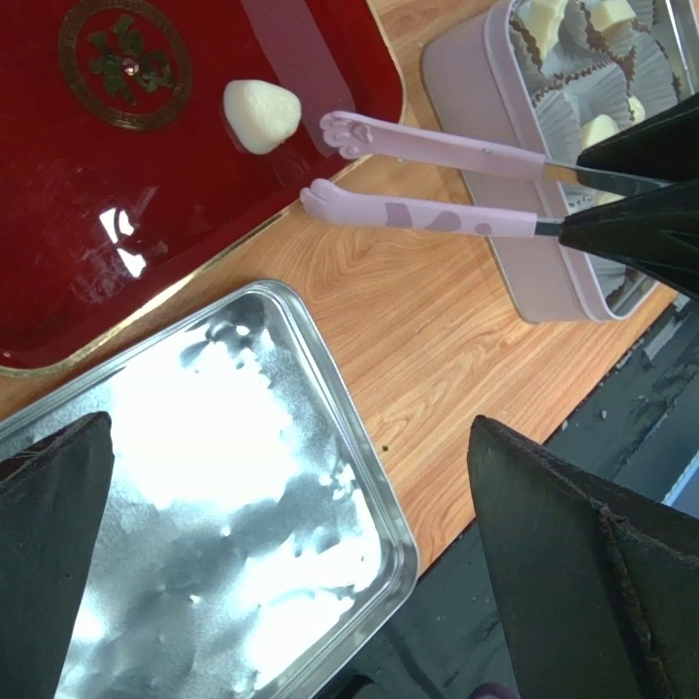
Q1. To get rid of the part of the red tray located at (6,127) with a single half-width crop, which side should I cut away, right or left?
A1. Left

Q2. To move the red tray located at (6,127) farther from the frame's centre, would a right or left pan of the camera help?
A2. Right

